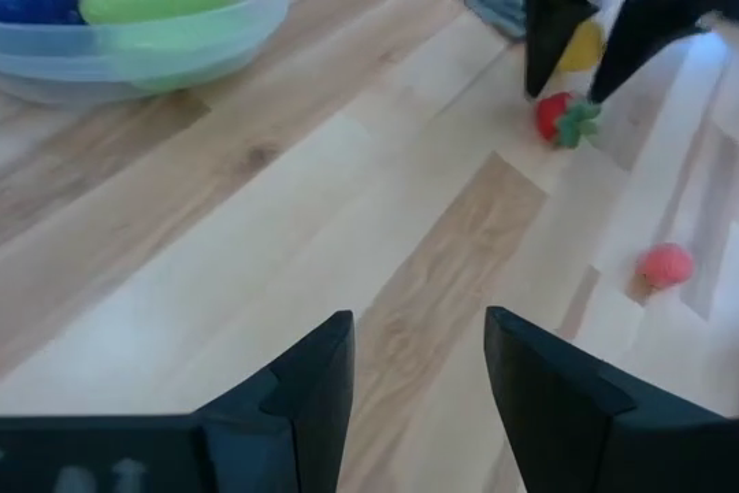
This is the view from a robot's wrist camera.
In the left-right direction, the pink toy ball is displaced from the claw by 16.9 cm right.
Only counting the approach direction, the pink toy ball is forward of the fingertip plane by 15.7 cm.
